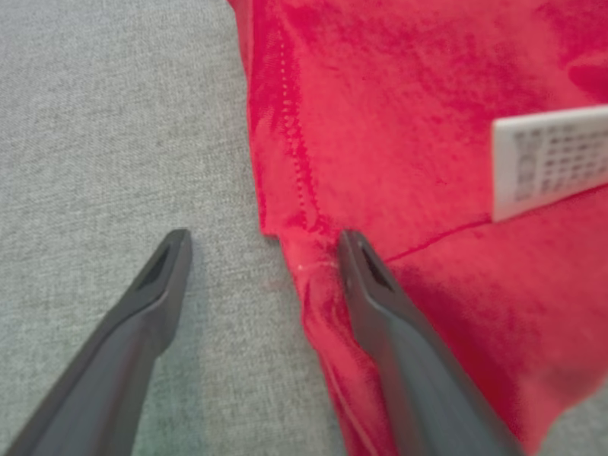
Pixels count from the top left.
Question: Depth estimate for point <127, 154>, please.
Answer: Point <127, 154> sits about 11.5 cm away.

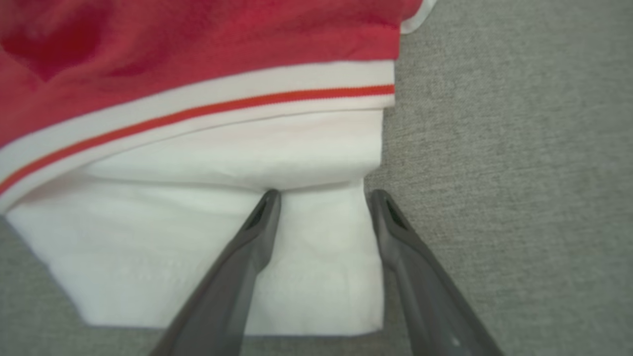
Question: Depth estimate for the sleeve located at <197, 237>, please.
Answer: The sleeve located at <197, 237> sits about 9.2 cm away.

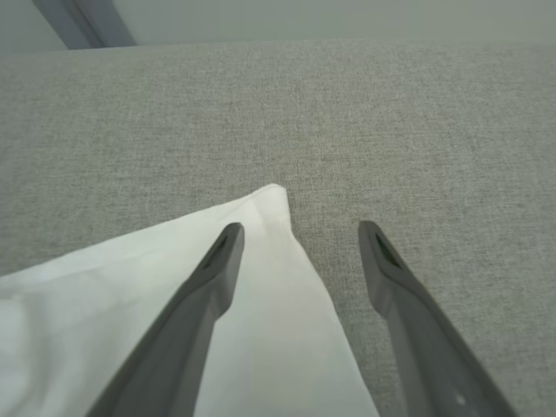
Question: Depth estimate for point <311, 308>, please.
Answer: Point <311, 308> sits about 11.5 cm away.

